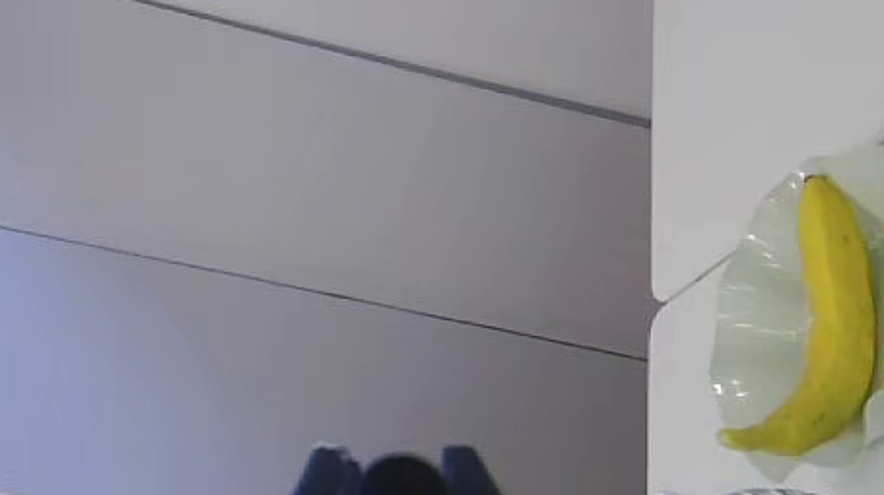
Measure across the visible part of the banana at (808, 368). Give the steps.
Actual size ~ 16.1 cm
Edge pixels: (780, 453), (858, 226)
Size in the image = sqrt((858 - 780)**2 + (453 - 226)**2) = 240 px
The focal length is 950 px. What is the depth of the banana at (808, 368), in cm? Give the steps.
Depth = focal length * actual size / size in the image = 950 * 16.1 / 240 = 63.7 cm
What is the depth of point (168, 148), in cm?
147.7
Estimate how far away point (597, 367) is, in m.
1.522
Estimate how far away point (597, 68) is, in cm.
157.6
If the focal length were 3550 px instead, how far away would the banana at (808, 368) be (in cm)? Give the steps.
Depth = focal length * actual size / size in the image = 3550 * 16.1 / 240 = 238.1 cm
